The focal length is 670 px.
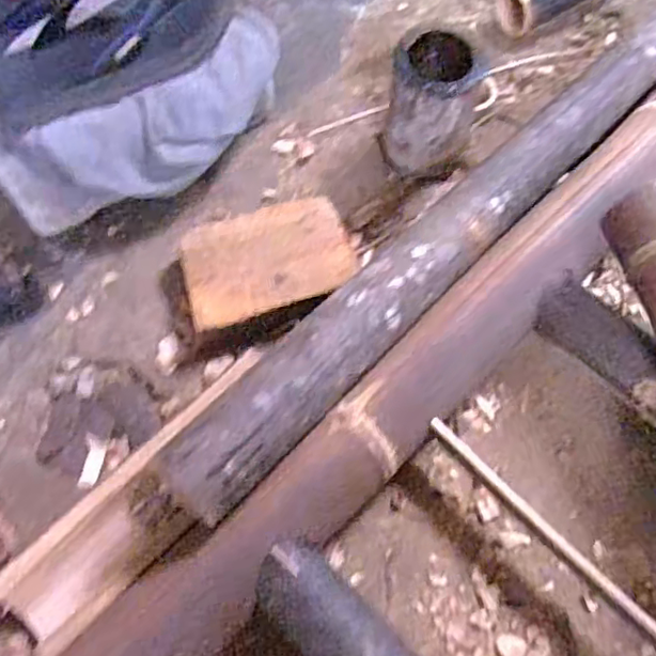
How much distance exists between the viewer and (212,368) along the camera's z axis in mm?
642

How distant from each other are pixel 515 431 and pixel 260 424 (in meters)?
0.269

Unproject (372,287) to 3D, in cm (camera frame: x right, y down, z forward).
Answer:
(3.7, -3.3, 55.6)

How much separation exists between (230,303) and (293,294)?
59mm

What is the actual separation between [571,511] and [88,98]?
1.925ft

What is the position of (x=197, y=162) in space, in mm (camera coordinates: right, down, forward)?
(-131, -165, 674)

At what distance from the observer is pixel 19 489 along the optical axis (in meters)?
0.598

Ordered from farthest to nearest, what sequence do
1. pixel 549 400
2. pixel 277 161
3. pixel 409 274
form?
pixel 277 161, pixel 549 400, pixel 409 274

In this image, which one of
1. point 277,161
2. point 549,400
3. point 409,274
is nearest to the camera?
point 409,274

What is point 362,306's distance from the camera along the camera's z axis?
0.543 m

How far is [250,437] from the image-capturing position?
19.24 inches

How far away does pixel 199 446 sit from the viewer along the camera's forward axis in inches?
18.76

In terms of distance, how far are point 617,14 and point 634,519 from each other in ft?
2.119

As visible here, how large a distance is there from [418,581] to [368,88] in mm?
554

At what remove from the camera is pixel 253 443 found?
491mm

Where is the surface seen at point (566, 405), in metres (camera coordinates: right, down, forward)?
(0.229, 0.074, 0.645)

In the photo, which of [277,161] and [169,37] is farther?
[277,161]

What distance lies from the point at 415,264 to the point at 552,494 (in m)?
0.245

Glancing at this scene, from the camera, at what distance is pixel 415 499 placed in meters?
0.599

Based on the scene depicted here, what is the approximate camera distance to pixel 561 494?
612mm

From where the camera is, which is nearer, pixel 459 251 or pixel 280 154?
pixel 459 251

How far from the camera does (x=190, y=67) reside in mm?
674

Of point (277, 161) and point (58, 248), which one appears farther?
point (277, 161)
